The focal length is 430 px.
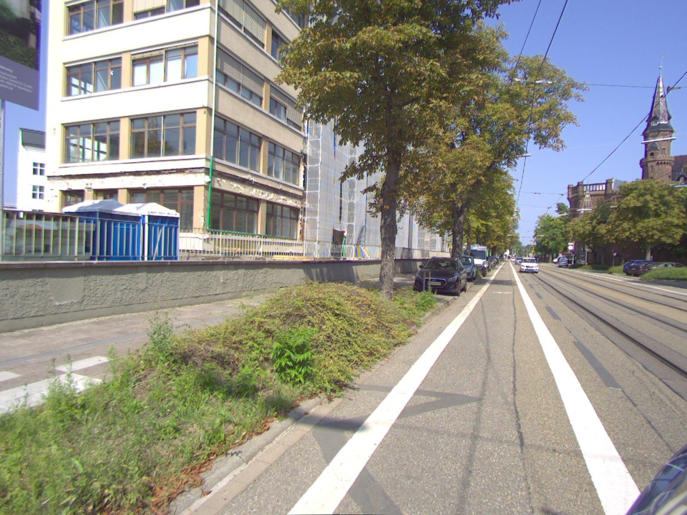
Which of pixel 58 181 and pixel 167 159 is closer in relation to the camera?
pixel 167 159

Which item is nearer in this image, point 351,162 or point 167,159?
point 351,162

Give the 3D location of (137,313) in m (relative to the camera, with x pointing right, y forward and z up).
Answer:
(-3.82, 7.84, -0.99)

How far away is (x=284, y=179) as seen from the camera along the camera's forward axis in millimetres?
35020

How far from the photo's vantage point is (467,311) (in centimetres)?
1154

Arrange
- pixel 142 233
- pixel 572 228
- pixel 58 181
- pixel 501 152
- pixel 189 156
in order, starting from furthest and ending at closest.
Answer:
pixel 572 228 > pixel 58 181 > pixel 189 156 > pixel 501 152 > pixel 142 233

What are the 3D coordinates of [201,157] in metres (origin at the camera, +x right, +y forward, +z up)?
(-7.86, 23.33, 5.31)

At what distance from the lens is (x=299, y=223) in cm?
3429

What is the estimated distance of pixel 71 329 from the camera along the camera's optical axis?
631cm

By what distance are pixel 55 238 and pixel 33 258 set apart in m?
0.57

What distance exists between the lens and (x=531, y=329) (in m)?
8.60

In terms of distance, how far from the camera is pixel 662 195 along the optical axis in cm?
4787

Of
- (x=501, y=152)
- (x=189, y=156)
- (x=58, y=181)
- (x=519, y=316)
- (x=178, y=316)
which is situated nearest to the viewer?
(x=178, y=316)

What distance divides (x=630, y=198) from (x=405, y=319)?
4930cm

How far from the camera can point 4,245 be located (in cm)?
648

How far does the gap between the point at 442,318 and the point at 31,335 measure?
7.93 metres

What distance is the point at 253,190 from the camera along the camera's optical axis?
2785 cm

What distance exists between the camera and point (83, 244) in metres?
8.47

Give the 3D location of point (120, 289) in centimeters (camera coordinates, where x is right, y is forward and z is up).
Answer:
(-413, 784, -56)

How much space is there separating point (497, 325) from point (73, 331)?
761 cm

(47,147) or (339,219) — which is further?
(339,219)

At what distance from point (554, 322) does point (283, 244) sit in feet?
78.9

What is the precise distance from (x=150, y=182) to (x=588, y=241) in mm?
74655
